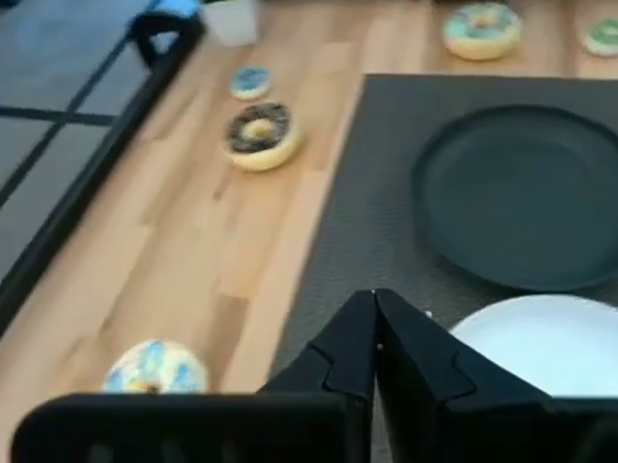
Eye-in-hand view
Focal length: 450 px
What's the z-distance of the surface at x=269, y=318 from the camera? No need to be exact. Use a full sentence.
In this image, the depth of the surface at x=269, y=318 is roughly 37 centimetres.
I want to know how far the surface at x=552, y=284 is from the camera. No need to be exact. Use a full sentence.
The distance between the camera and the surface at x=552, y=284 comes out to 32 centimetres.
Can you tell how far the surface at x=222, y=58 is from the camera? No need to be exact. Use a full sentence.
The range from the camera to the surface at x=222, y=58 is 61 centimetres.
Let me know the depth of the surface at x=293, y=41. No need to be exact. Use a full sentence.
The camera sees the surface at x=293, y=41 at a depth of 59 centimetres.
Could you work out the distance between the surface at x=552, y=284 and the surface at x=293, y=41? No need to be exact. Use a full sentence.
A straight line from the surface at x=552, y=284 to the surface at x=293, y=41 would be 45 centimetres long.
